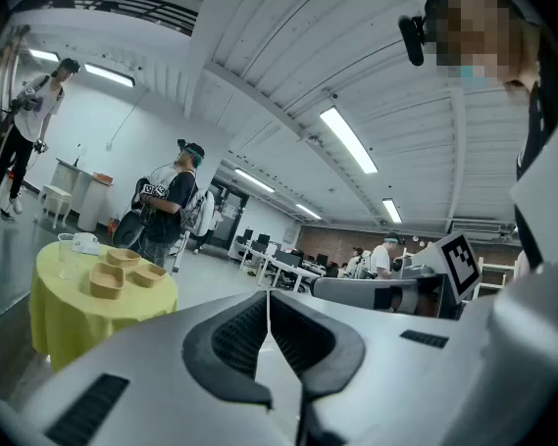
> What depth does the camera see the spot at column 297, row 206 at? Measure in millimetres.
4742 mm
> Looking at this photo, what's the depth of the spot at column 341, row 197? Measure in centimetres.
380.0 cm
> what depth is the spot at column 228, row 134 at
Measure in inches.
101.6 in
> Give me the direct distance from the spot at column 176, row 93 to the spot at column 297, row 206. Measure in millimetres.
4206 mm
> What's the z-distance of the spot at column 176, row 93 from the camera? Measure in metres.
1.640 m
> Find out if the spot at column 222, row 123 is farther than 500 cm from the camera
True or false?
False
